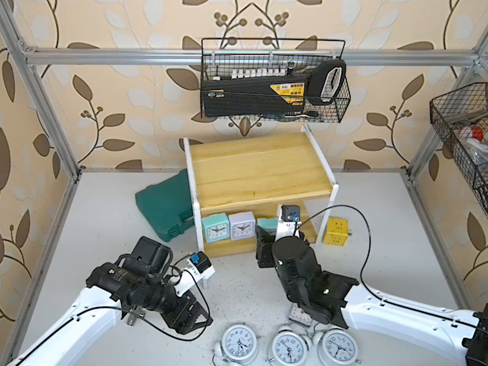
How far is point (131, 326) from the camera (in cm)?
88.8
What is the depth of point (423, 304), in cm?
51.5
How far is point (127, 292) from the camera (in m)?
0.55
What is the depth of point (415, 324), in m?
0.50
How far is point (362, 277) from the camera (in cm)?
60.6
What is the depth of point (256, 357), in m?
0.85
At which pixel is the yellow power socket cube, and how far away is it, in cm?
(337, 232), 100.2 cm
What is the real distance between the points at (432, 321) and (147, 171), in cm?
100.5
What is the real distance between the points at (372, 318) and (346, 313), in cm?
3.9
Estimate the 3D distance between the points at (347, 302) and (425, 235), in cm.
65.1
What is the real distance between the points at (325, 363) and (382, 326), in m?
0.34
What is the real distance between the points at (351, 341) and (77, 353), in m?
0.61
